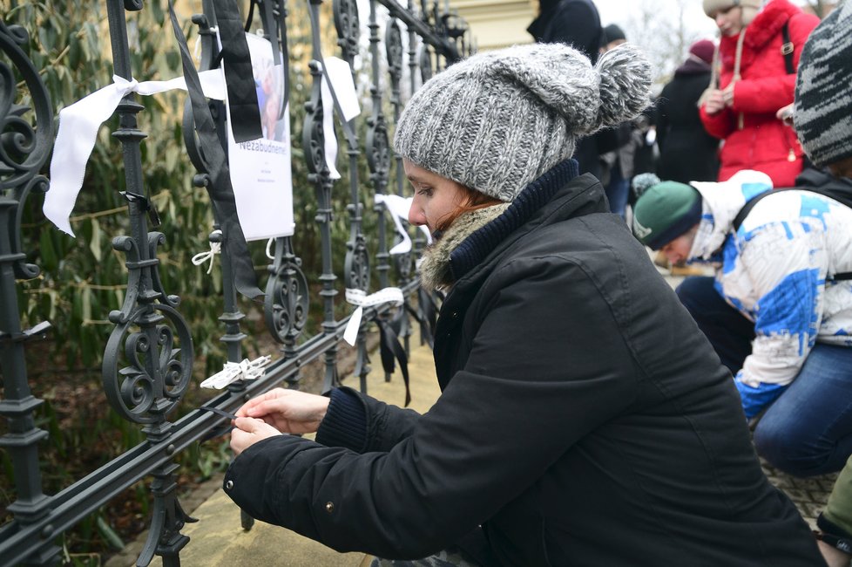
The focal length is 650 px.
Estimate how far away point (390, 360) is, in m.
2.572
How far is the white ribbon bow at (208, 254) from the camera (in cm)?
166.7
